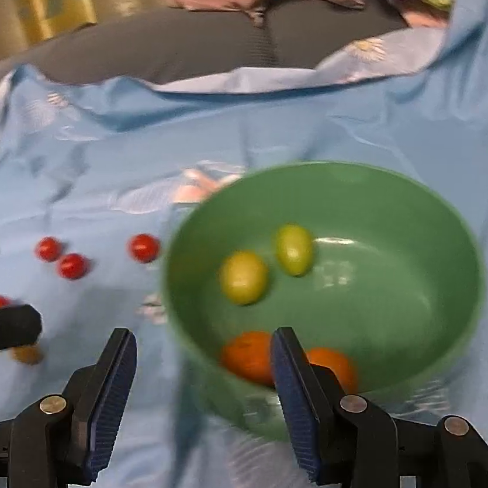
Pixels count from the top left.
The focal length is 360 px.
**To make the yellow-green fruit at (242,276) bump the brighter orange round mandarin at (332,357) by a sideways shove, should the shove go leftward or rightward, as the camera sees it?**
rightward

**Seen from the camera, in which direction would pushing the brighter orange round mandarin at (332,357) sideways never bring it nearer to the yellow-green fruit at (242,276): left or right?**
right

